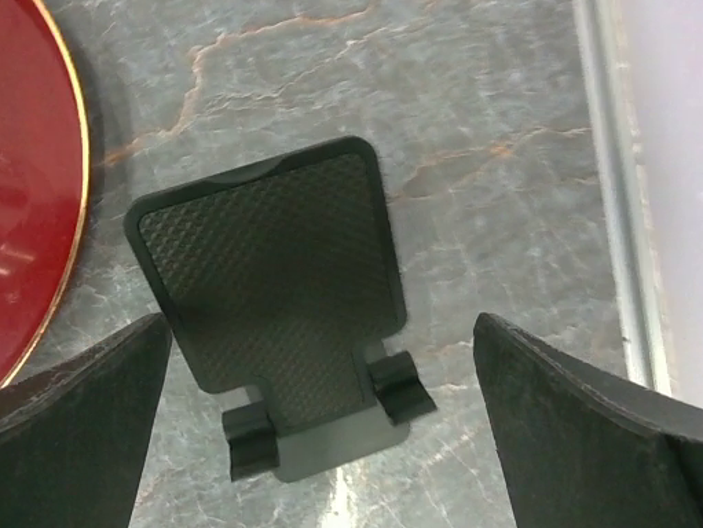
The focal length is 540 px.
[request] Tell me how far into the scene the point at <131, 22> sits, measured from the camera.
[reply] roughly 27.4cm
[request] Tell me how far into the scene the point at <50, 180> sits, measured from the camera.
[reply] roughly 25.9cm
[request] Tell me how far into the scene the point at <617, 179> sits, measured from the camera.
[reply] roughly 29.3cm
[request] Tell me how far into the scene the point at <4, 501> sits, measured from the camera.
[reply] roughly 7.4cm
[request] Tell me how far into the scene the point at <595, 0> sits, measured from the camera.
[reply] roughly 30.3cm
[request] Tell me how far into the scene the point at <96, 167> sits, measured from the camera.
[reply] roughly 26.6cm
[request] Depth to the point at <454, 62>, please.
[reply] roughly 28.9cm
